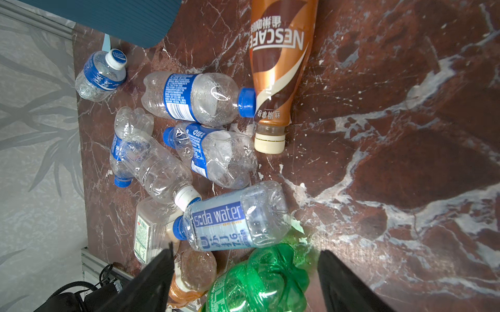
**Question:** Which lateral side of the white cap at x=269, y=144, as seen in the photo, are the fingertips on?
**Answer:** left

**Question:** Which side of the frame should the brown bottle at x=283, y=20 be slid toward to align with the gripper?
**Answer:** left

**Question:** If the gripper moves 5 inches straight forward, do its fingertips overshoot the position level with the white cap at x=269, y=144? Yes or no?
**Answer:** yes

**Question:** Looking at the image, is the green bottle at x=264, y=284 to the left or to the right of the gripper's fingertips?
**Answer:** right

**Question:** What displacement of the blue-labelled bottle at x=240, y=219, in camera-frame left/right, up/down and forward/back, would make it coincide with the white cap at x=269, y=144? Report lengths in inches.
**Answer:** 1.1 inches right, 2.6 inches up, 0.4 inches forward

